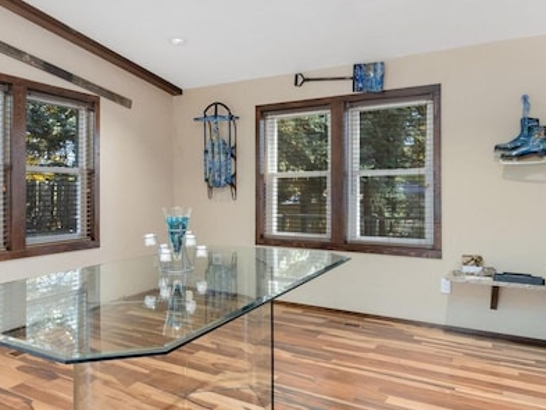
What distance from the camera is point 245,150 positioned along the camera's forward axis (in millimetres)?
4696

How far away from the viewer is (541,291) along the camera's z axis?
142 inches

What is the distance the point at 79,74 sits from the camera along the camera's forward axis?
3851 mm

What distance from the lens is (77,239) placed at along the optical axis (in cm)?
391

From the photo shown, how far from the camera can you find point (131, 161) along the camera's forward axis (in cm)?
447

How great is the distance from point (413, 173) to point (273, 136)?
140 centimetres

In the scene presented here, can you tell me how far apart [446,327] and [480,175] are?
1.25 meters

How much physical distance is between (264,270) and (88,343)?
1314mm

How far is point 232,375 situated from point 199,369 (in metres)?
0.25

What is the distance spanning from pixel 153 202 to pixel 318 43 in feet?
7.56

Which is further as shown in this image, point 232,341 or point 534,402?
point 232,341

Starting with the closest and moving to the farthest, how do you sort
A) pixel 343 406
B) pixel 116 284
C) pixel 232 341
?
1. pixel 116 284
2. pixel 343 406
3. pixel 232 341

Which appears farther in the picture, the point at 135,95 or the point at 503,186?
the point at 135,95

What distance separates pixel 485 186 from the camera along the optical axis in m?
3.79

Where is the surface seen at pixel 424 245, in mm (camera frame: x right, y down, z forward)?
(1259, 348, 4037)

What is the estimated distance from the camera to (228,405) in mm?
2382

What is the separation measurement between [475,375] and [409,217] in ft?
4.89

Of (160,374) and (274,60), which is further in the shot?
(274,60)

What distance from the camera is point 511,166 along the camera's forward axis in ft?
12.2

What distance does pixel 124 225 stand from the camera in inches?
172

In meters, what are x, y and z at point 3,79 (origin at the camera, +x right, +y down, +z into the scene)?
(-2.06, -0.96, 3.20)

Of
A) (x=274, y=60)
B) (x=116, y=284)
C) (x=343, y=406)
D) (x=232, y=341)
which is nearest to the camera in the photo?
(x=116, y=284)

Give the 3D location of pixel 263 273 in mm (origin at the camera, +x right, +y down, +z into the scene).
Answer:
(-58, 343, 2257)
